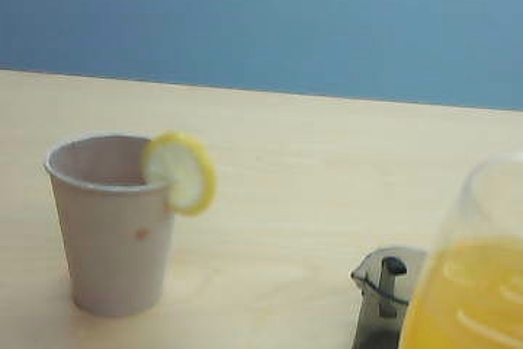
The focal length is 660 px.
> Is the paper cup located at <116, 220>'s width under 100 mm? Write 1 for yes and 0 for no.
1
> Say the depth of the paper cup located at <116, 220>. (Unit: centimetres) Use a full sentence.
Looking through the camera, the paper cup located at <116, 220> is about 36 cm away.
